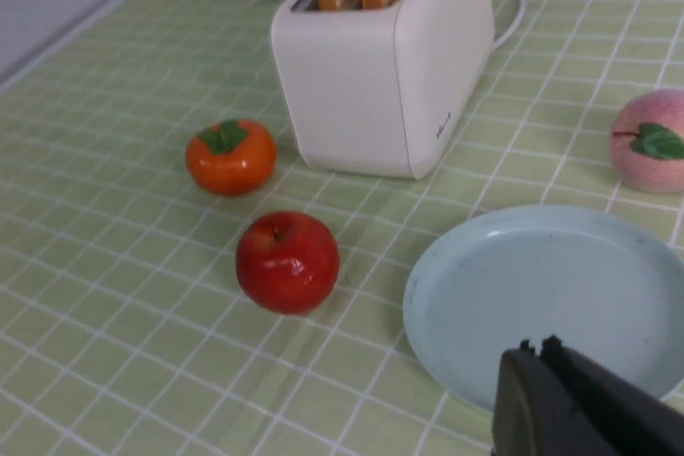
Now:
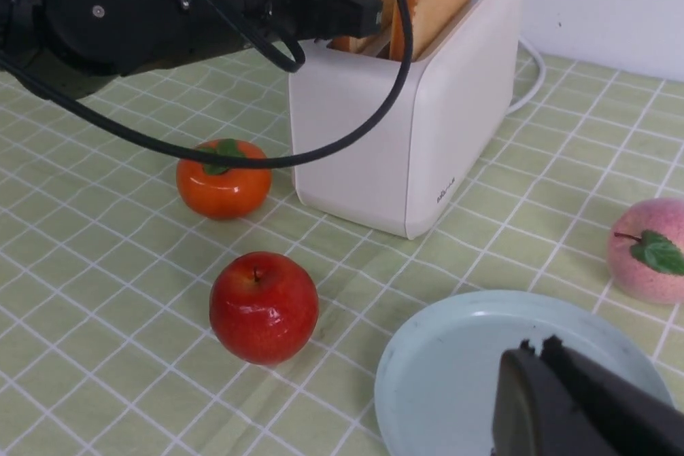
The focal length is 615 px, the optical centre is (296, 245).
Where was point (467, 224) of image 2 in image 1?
[471, 156]
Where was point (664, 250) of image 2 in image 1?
[663, 138]
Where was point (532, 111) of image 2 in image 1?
[518, 41]
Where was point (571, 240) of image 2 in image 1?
[575, 151]
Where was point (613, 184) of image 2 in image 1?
[608, 92]
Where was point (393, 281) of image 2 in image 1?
[407, 220]
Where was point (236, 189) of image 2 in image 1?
[244, 163]
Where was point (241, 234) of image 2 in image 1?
[256, 204]
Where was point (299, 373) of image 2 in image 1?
[331, 317]
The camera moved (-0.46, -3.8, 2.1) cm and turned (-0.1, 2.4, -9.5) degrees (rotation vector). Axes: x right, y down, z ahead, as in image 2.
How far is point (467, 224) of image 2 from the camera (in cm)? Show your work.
Same point in image 1: (471, 156)
Lens distortion: small
With the camera's turn undone = (471, 156) rotated by (0.1, -2.4, 9.5) degrees = (456, 184)
Shift in y = 184 − 224 = -40 px
Pixels from centre = 184 − 245 = -61 px
Depth = (focal length × move down − pixels from centre × move ahead) ÷ shift = (615 × (-3.8) − (-61) × 2.1) ÷ (-40) = (-2337 − (-128.1)) ÷ (-40) = -2208.9 ÷ (-40) = 55.2 cm
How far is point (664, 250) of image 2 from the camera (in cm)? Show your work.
Same point in image 1: (663, 138)
Lens distortion: small
With the camera's turn undone = (663, 138) rotated by (0.1, -2.4, 9.5) degrees = (641, 198)
Shift in y = 198 − 250 = -52 px
Pixels from centre = 198 − 245 = -47 px
Depth = (focal length × move down − pixels from centre × move ahead) ÷ shift = (615 × (-3.8) − (-47) × 2.1) ÷ (-52) = (-2337 − (-98.7)) ÷ (-52) = -2238.3 ÷ (-52) = 43.0 cm
